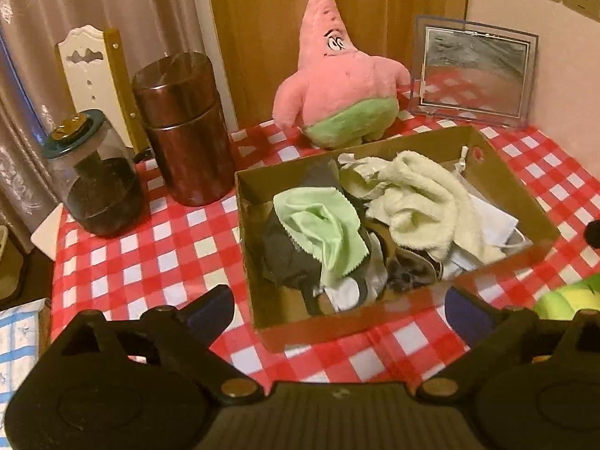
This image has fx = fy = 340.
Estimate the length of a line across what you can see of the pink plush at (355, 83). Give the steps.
Actual size ≈ 16.5 cm
Edges: (298, 57), (398, 102)
Apparent size = √((398 − 298)² + (102 − 57)²) = 110 px
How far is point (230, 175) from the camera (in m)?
0.47
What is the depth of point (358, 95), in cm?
45.1
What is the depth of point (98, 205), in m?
0.38
